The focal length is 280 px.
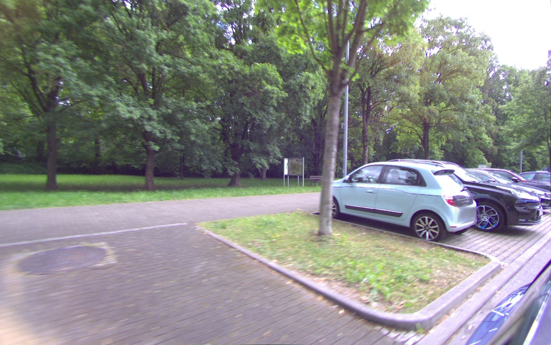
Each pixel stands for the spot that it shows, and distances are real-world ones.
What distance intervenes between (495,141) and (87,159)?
193 ft

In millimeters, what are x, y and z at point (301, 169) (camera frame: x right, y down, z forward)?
(3921, 1, 38026)

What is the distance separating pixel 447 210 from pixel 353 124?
2254cm

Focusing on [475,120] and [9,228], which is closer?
[9,228]

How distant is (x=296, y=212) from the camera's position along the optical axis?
7587 mm

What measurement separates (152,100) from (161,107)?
5.76ft

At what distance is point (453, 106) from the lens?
77.0ft

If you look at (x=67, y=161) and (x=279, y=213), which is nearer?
(x=279, y=213)

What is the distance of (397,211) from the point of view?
20.2 feet

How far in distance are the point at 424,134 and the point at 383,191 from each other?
26083 millimetres

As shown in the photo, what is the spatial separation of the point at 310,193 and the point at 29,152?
3083 cm

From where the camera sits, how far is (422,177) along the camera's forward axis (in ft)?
19.3

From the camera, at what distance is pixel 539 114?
2166 centimetres

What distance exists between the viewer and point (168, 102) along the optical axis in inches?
454

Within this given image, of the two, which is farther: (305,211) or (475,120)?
(475,120)

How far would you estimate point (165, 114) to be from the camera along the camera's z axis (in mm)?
13065

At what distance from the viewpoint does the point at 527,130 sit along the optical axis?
22841 millimetres

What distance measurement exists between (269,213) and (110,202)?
15.0 feet

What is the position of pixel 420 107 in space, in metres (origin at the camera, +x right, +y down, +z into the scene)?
(11.54, -4.62, 22.11)

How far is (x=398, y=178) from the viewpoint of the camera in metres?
6.32

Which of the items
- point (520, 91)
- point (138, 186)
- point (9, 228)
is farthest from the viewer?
point (520, 91)

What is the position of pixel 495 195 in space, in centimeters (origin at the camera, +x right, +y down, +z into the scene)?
(532, 60, 677)

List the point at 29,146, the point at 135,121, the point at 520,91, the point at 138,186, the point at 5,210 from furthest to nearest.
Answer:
the point at 29,146 > the point at 520,91 > the point at 138,186 > the point at 135,121 > the point at 5,210
